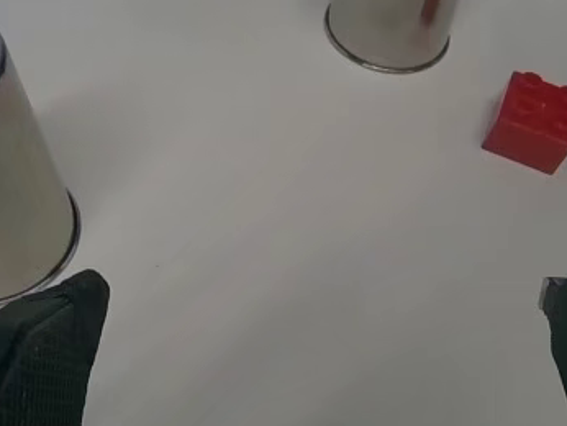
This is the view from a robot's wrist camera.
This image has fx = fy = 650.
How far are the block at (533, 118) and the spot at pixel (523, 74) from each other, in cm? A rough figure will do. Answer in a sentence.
The real-world distance between the block at (533, 118) and the spot at pixel (523, 74) is approximately 2cm.
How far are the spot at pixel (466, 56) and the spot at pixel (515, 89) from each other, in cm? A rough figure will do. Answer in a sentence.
The real-world distance between the spot at pixel (466, 56) and the spot at pixel (515, 89) is approximately 5cm.
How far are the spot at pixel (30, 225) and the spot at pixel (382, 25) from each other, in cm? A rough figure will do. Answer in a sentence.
The real-world distance between the spot at pixel (30, 225) and the spot at pixel (382, 25) is approximately 17cm.
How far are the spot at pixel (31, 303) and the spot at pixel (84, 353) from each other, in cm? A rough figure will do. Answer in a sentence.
The real-world distance between the spot at pixel (31, 303) and the spot at pixel (84, 353) is approximately 1cm.
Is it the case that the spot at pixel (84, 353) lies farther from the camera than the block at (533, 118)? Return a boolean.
false
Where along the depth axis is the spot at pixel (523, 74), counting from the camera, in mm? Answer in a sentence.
The spot at pixel (523, 74) sits 271mm from the camera.
